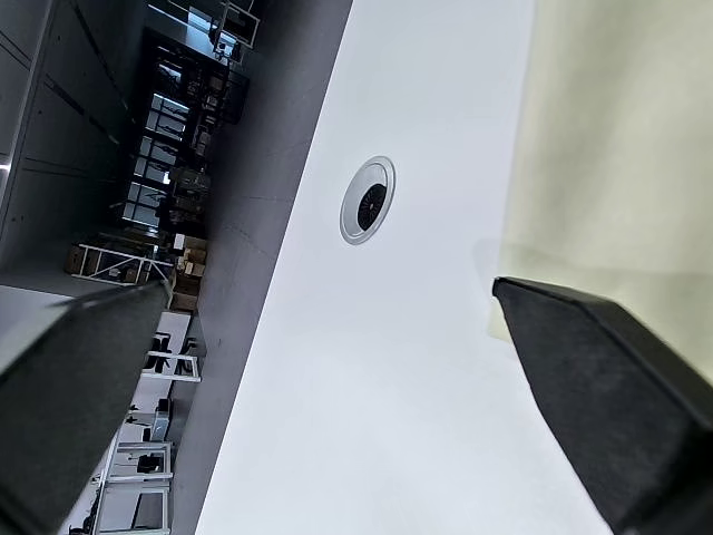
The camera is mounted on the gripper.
| the spot at pixel (550, 214) observed depth (centimeters) | 12.3 |
| closest to lens, the spot at pixel (627, 237) or the spot at pixel (298, 235) | spot at pixel (627, 237) |
| depth to the spot at pixel (579, 318) (centimeters) | 6.3 |
